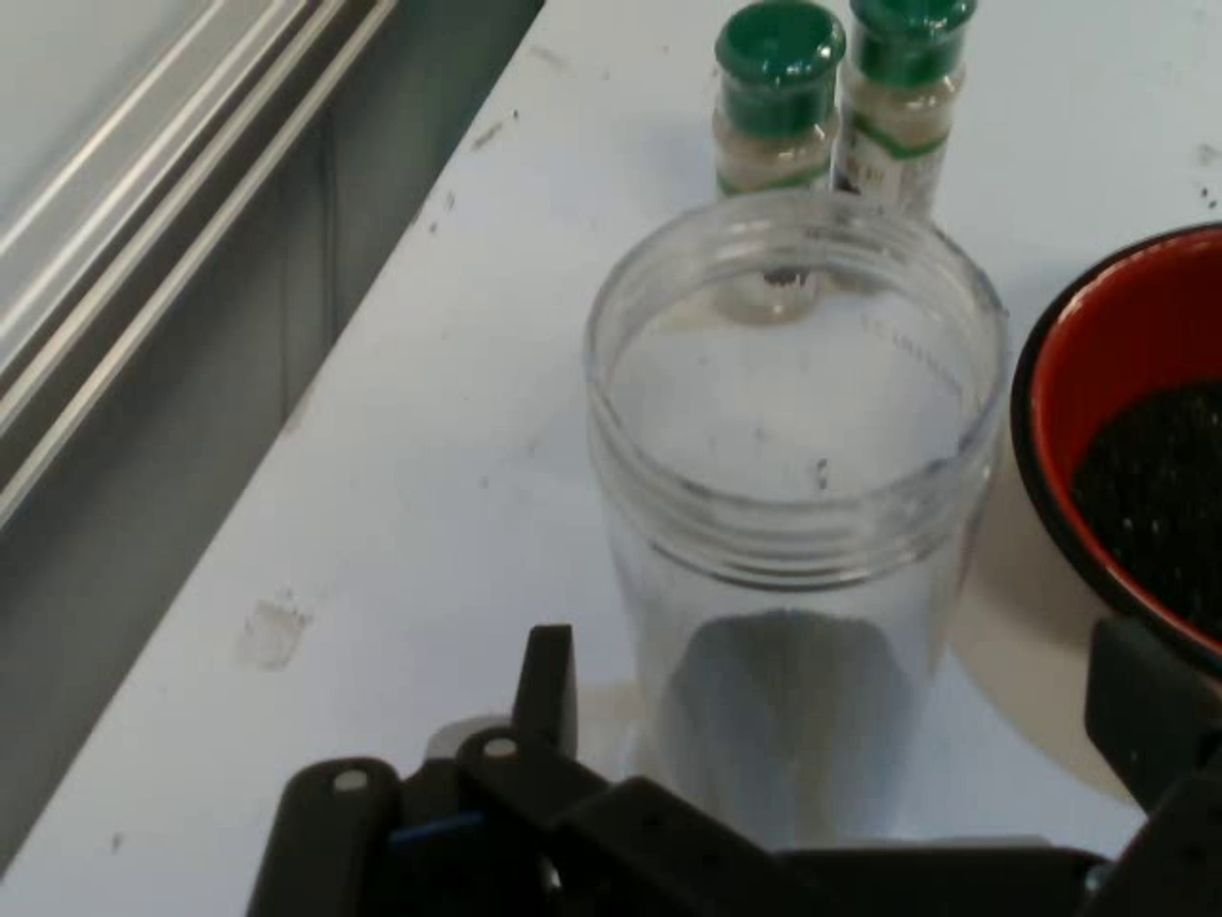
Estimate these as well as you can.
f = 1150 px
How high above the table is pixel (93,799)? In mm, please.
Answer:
It's 0 mm up.
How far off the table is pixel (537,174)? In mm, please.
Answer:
Its height is 0 mm.
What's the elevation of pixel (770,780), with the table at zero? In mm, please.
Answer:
Its height is 82 mm.
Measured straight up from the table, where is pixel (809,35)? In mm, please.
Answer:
It's 103 mm up.
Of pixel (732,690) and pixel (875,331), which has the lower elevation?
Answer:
It's pixel (732,690).
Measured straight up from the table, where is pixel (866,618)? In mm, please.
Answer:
Its height is 150 mm.
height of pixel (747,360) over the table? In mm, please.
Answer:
Its height is 158 mm.
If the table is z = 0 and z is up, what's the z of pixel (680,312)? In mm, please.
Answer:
It's 170 mm up.
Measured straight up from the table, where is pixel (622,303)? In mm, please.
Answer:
It's 178 mm up.
